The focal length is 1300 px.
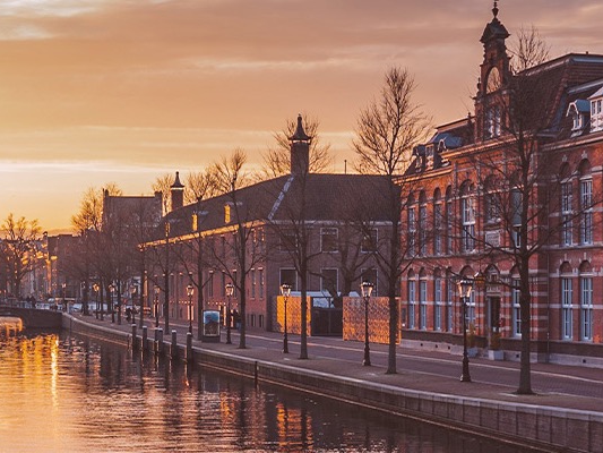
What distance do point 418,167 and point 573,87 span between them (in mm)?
16307

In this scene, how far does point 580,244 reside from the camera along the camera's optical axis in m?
53.5

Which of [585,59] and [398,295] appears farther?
[398,295]

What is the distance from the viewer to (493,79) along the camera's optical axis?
57519 millimetres

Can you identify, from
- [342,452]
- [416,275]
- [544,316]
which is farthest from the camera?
[416,275]

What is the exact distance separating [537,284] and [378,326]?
21167mm

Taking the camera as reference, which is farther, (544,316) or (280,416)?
(544,316)

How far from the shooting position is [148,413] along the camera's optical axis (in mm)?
49200

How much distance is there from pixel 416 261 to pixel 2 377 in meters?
22.5

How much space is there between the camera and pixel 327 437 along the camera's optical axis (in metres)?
41.3

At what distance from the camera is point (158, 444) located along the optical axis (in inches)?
1583

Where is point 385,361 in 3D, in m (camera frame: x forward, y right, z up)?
(59.23, 3.73, -6.07)

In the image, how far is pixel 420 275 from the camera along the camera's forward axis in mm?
69402

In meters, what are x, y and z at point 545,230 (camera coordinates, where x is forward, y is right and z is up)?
(48.27, 8.78, -0.14)

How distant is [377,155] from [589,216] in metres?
8.65

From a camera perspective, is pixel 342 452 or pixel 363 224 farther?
pixel 363 224

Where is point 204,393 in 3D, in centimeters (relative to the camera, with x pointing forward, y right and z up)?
(5702, -425, -731)

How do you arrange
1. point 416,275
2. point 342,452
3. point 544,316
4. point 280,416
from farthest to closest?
point 416,275 → point 544,316 → point 280,416 → point 342,452

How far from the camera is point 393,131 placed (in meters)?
53.4

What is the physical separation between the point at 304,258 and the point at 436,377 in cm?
1604

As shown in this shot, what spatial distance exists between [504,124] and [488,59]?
1517 centimetres

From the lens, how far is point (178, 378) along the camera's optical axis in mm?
65272

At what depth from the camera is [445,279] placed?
6579 centimetres
